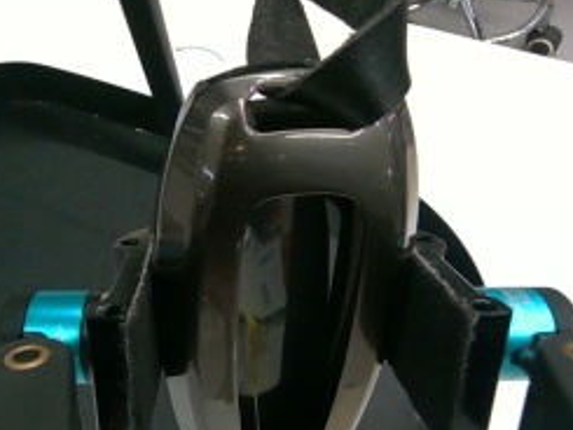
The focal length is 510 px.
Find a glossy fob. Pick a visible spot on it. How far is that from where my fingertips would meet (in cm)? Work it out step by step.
Where the fingertips would meet: at (259, 276), depth ≈ 11.2 cm
Glossy fob: at (286, 223), depth ≈ 8.5 cm
Ahead = object depth - fingertip depth = 8.5 - 11.2 = -2.7 cm
Right of the fingertips ≈ 0.2 cm
Down from the fingertips ≈ -1.0 cm
Total distance = √(ahead² + right² + down²) = √((-2.7)² + 0.2² + (-1.0)²) = 2.9 cm
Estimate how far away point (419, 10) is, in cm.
112.7
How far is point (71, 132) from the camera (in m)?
0.263
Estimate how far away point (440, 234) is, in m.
0.208
